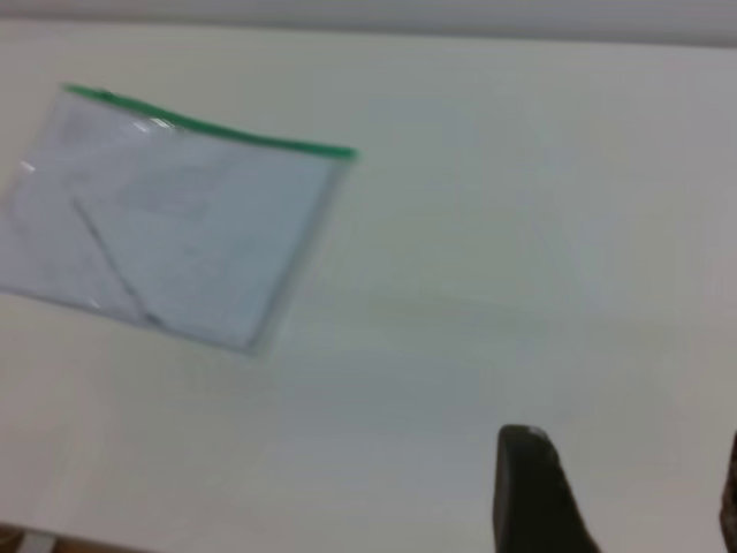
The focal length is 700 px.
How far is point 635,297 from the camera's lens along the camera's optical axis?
0.52 m

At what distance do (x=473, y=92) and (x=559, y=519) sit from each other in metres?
0.61

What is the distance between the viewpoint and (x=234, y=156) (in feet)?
2.13

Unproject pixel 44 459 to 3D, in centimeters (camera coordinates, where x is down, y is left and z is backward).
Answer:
(12.5, 22.5, -50.0)

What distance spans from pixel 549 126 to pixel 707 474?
320 mm

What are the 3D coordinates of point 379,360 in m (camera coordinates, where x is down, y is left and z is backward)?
(0.057, -0.013, -0.515)

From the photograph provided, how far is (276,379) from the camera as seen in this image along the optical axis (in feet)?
1.69

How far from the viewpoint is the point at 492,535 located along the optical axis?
0.44 meters

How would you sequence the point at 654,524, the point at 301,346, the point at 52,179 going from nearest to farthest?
the point at 654,524, the point at 301,346, the point at 52,179

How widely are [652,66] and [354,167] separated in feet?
0.96

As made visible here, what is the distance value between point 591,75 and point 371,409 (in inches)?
15.18

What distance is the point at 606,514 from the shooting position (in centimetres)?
43.8

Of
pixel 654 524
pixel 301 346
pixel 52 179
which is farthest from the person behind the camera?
pixel 52 179

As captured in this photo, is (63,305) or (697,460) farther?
(63,305)

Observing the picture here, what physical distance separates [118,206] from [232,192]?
0.339 ft

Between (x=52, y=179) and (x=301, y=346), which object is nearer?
(x=301, y=346)

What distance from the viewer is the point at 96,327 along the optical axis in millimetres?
560

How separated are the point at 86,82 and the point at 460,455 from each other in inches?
21.52

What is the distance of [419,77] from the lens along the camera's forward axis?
681 mm

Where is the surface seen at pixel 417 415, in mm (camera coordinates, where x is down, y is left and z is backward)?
(93, -38, -488)

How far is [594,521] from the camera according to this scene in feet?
1.43

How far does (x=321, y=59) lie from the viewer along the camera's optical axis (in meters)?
0.71

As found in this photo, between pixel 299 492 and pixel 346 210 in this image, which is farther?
pixel 346 210
